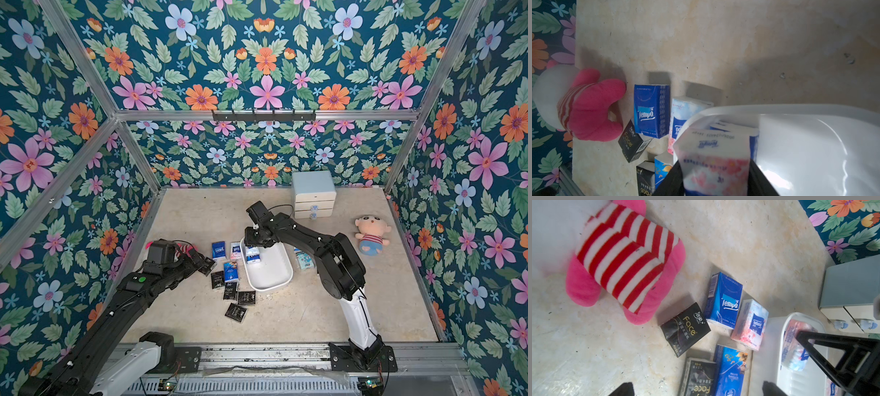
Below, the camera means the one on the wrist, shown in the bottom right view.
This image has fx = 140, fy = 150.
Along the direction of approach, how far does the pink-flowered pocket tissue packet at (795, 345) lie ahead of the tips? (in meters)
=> around 0.12 m
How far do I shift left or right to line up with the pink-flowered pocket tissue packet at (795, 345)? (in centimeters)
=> right 16 cm
